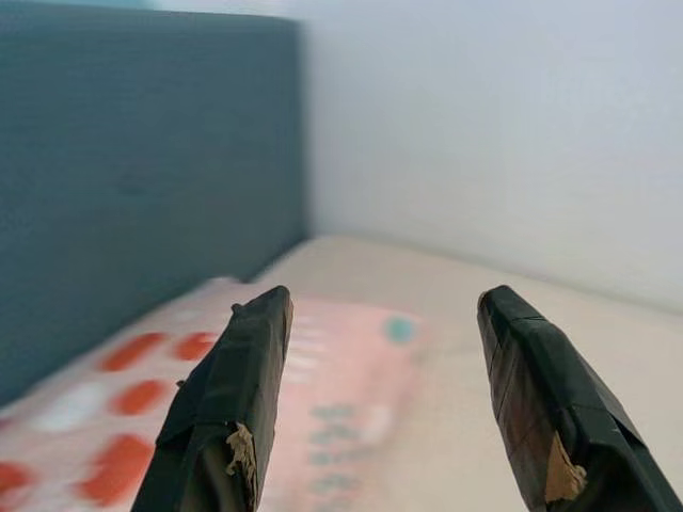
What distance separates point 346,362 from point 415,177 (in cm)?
48.3

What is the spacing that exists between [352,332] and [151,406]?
0.717 ft

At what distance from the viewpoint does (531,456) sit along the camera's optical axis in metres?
0.074

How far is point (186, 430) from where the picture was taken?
63mm

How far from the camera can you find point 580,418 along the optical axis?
0.063 m

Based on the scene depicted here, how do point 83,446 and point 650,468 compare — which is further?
point 83,446

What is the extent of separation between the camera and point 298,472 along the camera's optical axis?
36.5 cm

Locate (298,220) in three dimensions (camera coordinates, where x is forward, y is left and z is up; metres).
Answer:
(0.907, 0.094, 0.065)

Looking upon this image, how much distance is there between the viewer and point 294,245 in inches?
35.89

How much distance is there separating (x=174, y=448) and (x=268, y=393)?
0.020m

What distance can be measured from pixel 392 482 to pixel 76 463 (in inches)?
12.04

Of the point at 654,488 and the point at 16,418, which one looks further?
the point at 16,418

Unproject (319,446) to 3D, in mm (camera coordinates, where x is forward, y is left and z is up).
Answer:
(391, 21, -179)

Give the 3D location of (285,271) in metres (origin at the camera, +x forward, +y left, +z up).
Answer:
(0.821, 0.110, -0.039)

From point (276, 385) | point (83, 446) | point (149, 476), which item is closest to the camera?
point (149, 476)

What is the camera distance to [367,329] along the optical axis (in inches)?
19.76

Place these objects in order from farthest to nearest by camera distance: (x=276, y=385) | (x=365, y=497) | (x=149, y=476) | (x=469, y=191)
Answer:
(x=469, y=191) > (x=365, y=497) > (x=276, y=385) > (x=149, y=476)

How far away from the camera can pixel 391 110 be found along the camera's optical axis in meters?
0.814

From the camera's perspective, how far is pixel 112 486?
1.019 feet

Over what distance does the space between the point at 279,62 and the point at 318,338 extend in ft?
1.749

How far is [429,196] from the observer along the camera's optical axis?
84.1 cm

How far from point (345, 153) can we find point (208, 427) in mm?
852

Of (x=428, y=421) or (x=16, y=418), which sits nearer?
(x=16, y=418)
